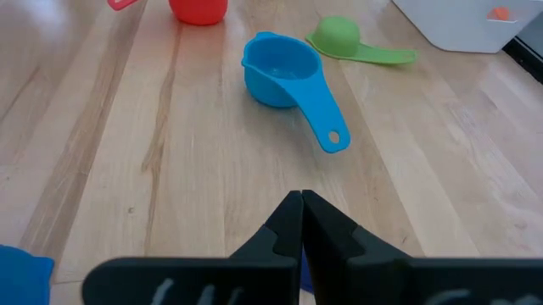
how far away is point (376, 14) from the camera in this shot -> 430 mm
For the log: distance between point (240, 219) and point (47, 180)? -> 130 mm
For this image, determine the depth of point (518, 190). -> 245 mm
